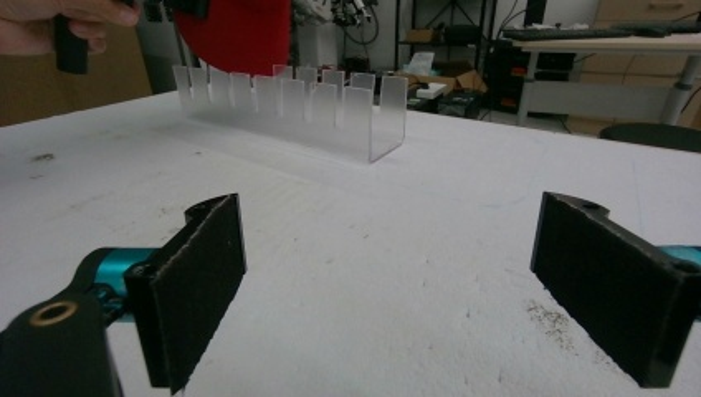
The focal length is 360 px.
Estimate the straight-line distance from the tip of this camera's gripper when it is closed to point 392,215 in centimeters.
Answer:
13.9

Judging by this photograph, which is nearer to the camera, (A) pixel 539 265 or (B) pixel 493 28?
(A) pixel 539 265

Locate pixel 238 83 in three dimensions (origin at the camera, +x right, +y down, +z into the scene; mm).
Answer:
(-121, -124, 389)

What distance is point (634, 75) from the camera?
1.844 meters

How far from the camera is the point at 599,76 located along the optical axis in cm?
195.6

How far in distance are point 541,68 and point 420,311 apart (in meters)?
2.739

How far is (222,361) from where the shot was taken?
152 mm

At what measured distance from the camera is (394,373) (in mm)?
146

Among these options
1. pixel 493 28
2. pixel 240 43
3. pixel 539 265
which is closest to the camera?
pixel 539 265

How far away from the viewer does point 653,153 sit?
33.6 cm

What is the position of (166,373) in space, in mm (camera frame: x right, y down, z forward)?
(-33, 32, 64)

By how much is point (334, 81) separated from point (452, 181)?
0.177 m

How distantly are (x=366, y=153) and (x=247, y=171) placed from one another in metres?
0.108

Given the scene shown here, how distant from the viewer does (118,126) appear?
452 mm

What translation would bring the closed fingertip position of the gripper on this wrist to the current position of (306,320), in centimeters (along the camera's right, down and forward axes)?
(-3.0, 5.1, 5.8)

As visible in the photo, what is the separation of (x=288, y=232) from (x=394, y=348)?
0.108m

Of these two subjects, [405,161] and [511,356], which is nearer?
[511,356]

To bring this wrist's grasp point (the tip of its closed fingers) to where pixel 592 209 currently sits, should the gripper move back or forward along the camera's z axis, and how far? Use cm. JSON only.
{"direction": "back", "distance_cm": 2.7}

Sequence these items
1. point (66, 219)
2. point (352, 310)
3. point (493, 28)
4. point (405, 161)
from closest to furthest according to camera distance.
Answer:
point (352, 310) → point (66, 219) → point (405, 161) → point (493, 28)

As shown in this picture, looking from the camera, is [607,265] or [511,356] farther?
[511,356]

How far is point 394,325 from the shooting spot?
0.167 metres

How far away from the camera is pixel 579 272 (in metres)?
0.084

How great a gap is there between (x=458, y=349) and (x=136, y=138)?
1.339 feet

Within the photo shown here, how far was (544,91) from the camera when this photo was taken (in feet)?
5.369

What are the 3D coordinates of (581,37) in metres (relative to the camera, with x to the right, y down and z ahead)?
(0.804, -0.560, 1.243)

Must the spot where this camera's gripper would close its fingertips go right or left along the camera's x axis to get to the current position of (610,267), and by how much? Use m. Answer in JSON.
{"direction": "right", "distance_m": 0.045}

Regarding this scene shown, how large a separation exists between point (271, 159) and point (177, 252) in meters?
0.282
